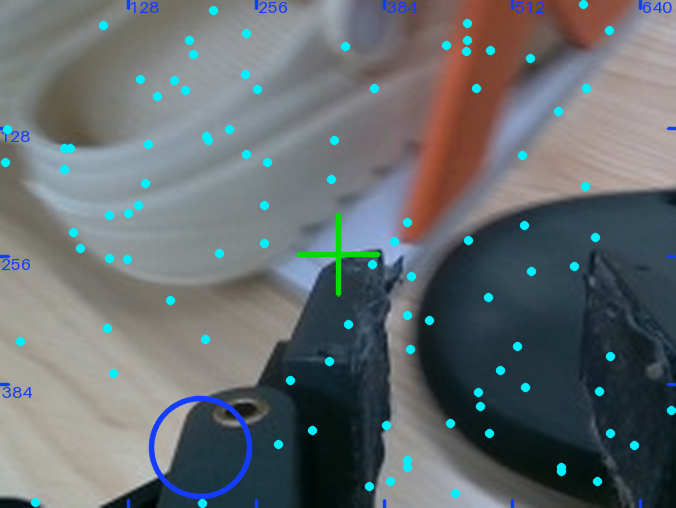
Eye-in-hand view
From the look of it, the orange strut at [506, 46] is 18.8cm from the camera.
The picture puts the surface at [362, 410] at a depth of 7.7cm.
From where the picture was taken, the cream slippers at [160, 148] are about 17.7cm away.
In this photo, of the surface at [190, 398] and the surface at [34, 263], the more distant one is the surface at [34, 263].
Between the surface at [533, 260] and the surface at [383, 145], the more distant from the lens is the surface at [383, 145].
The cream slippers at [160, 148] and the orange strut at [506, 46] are 10.1cm apart.
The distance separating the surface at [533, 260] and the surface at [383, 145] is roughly 6.6cm.
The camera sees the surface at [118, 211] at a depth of 18.5cm.
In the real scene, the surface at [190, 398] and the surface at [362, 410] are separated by 14.0cm, point to point.
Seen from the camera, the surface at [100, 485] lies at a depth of 19.7cm.
